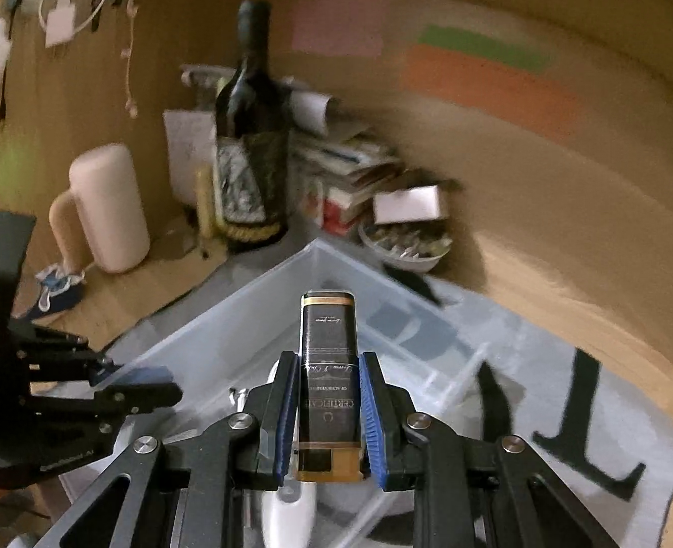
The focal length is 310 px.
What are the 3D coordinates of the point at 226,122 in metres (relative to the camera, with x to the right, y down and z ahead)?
(-0.099, -0.139, 0.249)

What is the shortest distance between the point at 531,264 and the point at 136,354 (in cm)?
44.0

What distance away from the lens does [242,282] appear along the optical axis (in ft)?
1.039

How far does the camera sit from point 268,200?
29.6 cm

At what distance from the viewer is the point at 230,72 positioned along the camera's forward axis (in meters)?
0.275

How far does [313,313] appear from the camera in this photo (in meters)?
0.129

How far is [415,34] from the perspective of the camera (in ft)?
0.900

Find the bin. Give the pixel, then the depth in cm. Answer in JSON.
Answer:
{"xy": [283, 305], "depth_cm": 26.0}

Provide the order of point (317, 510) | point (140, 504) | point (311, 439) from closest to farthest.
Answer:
point (140, 504), point (311, 439), point (317, 510)

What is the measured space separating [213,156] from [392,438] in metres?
0.365

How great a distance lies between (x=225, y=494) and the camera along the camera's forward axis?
0.162 feet

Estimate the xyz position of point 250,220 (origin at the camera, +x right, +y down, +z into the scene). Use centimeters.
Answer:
(-8.6, -5.4, 30.2)

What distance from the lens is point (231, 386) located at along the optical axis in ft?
0.756

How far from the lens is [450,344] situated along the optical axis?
0.216m

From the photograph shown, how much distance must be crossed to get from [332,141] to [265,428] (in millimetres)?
310

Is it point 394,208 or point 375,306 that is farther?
point 394,208

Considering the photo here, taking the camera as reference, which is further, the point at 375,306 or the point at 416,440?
the point at 375,306
